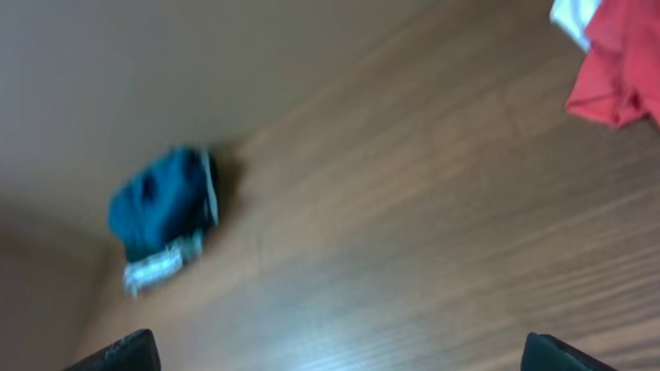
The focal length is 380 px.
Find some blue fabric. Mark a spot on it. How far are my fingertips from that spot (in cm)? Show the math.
Where the fingertips would meet: pixel (347, 350), depth ≈ 9.5 cm
Blue fabric: pixel (157, 213), depth ≈ 73.1 cm
Forward = object depth - fingertip depth = 73.1 - 9.5 = 63.6 cm
Right of the fingertips ≈ -36.7 cm
Down from the fingertips ≈ -3.0 cm
Distance = √(forward² + right² + down²) = √(63.6² + (-36.7)² + (-3.0)²) = 73.5 cm
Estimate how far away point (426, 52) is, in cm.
63.8
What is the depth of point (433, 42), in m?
0.64
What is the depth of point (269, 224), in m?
0.68
